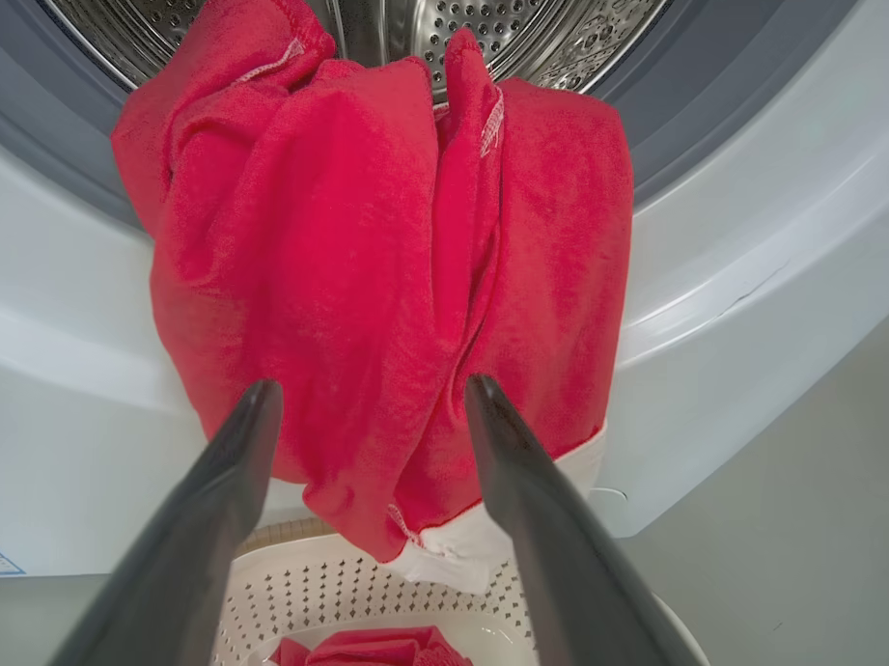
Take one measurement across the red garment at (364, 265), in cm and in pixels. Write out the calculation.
Real size ≈ 21.7 cm
Opposite edges: (113, 131), (608, 396)
Size in the image = √((608 - 113)² + (396 - 131)²) = 561 px
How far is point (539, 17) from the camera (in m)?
0.429
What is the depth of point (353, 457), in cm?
17.6
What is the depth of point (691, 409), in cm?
22.6
